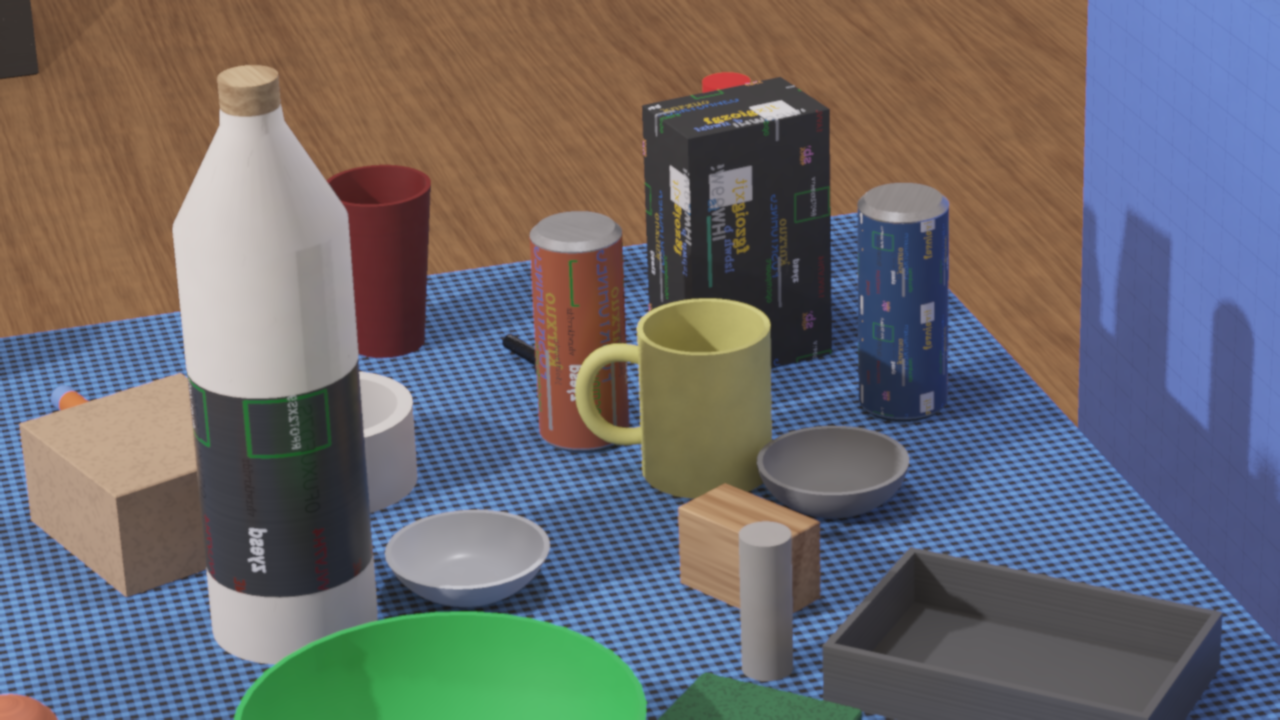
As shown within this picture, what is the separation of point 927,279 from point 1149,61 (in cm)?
32.5

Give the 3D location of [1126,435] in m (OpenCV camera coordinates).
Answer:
(0.334, 0.052, 2.353)

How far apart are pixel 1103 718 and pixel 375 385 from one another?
0.521 m

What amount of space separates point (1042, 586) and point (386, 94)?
10.411ft

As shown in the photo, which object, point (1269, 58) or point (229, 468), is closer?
point (229, 468)

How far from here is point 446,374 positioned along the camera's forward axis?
2099 millimetres

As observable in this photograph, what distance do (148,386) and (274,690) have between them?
1.121 feet

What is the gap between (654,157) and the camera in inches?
80.75

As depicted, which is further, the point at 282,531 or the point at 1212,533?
the point at 1212,533

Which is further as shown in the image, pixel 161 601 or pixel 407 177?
pixel 407 177

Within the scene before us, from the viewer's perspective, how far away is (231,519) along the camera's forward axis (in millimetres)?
1759

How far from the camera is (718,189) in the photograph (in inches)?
79.67

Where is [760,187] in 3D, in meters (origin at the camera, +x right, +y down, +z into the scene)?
(0.072, -0.103, 2.036)

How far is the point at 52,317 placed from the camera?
165.61 inches

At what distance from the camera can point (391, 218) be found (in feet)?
6.805

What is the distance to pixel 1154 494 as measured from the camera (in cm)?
232.0

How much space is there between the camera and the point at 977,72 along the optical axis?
4863 mm
